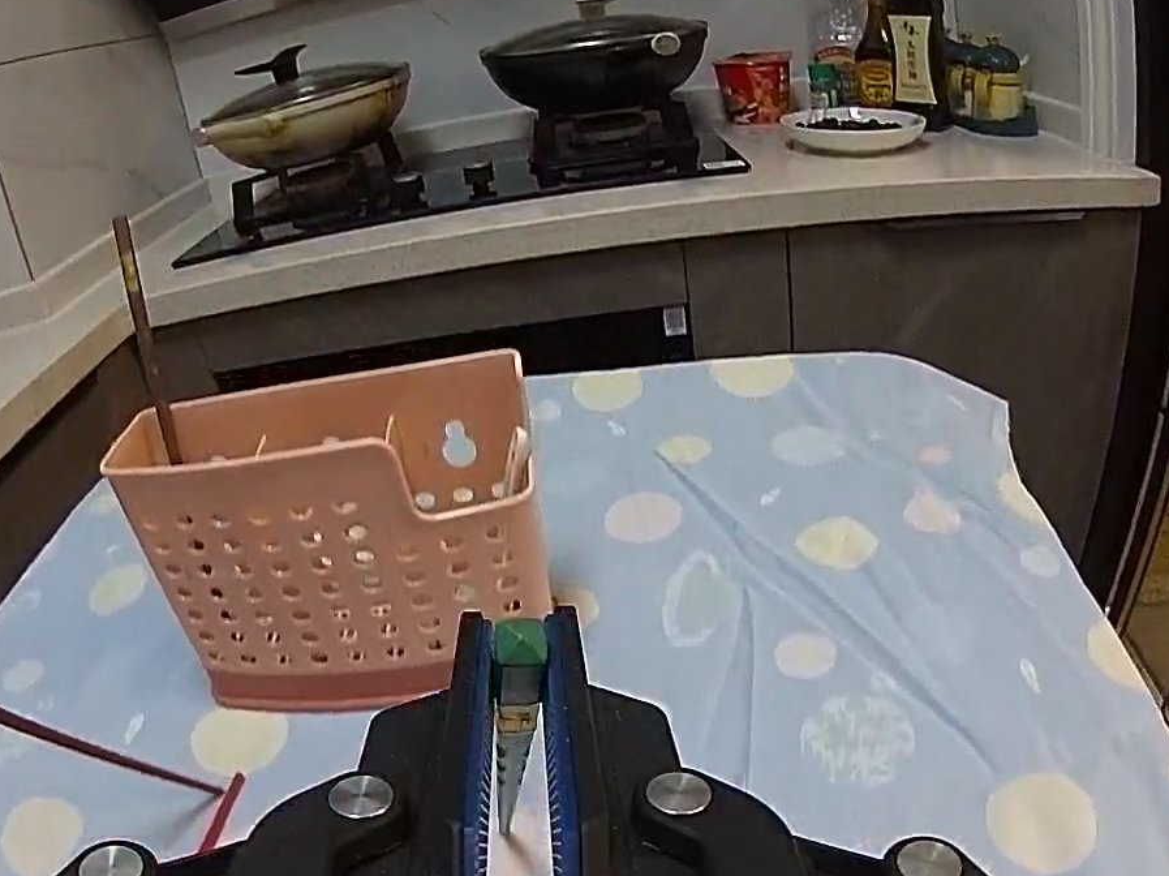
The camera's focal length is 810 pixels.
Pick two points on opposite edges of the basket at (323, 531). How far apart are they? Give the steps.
Actual size ≈ 15.9 cm
Edges: (305, 384), (358, 708)
Size in the image = √((358 − 305)² + (708 − 384)²) = 328 px
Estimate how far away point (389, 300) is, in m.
0.914
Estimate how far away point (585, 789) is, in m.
0.075
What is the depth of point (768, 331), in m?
0.913
